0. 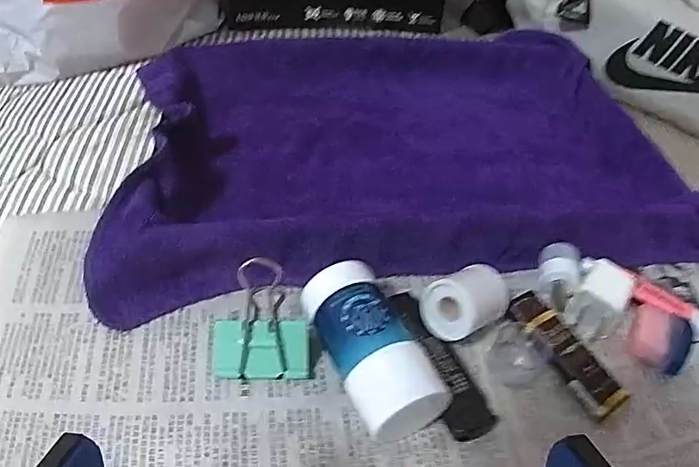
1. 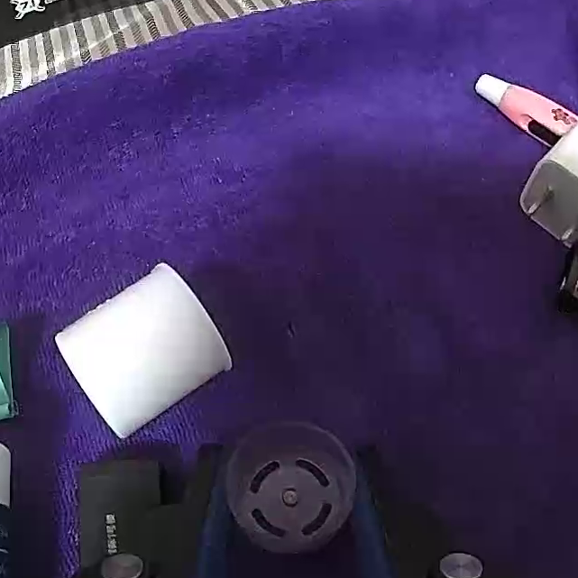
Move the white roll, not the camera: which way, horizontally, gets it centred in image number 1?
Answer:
right
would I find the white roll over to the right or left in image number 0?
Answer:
right
